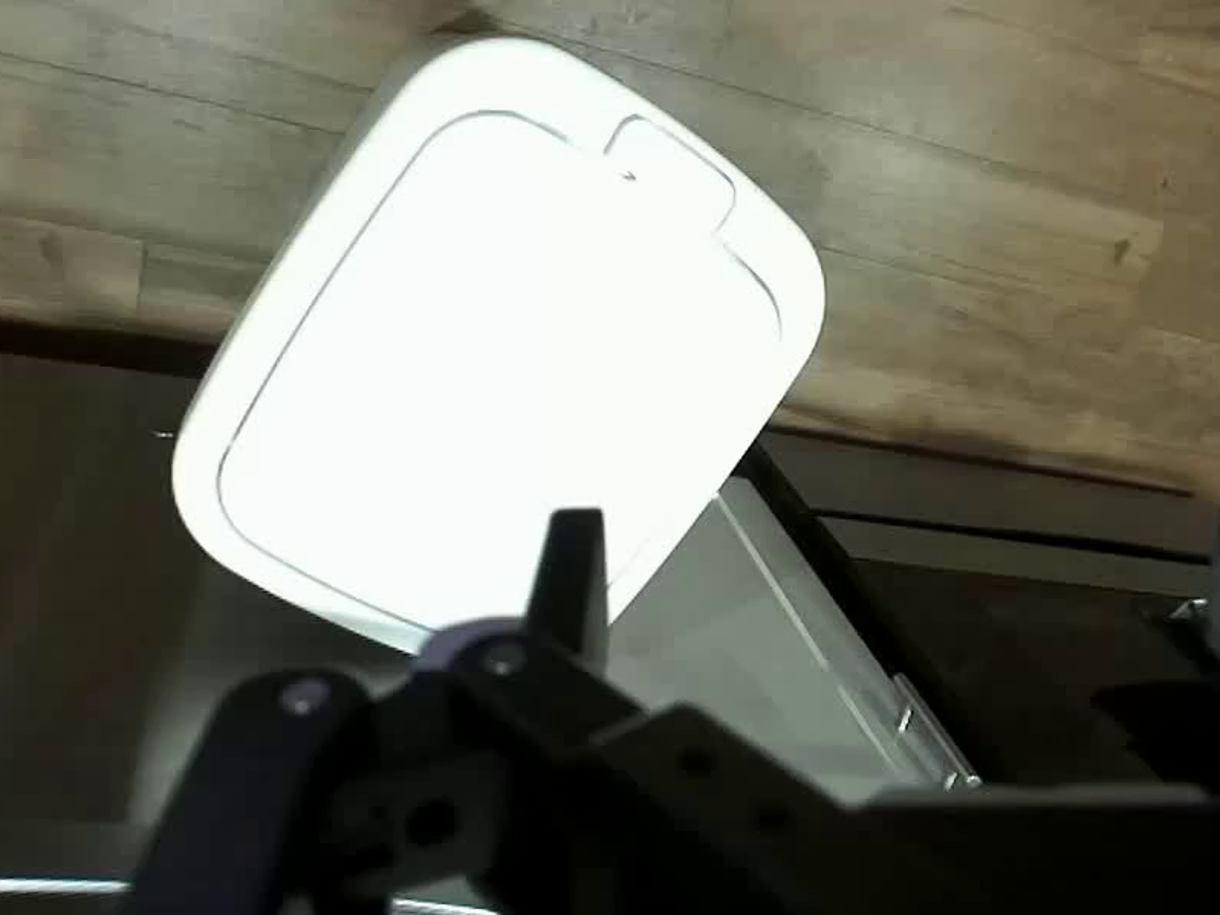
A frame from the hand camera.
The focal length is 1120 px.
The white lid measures 31.4cm across.
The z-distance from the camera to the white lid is 69.0cm.
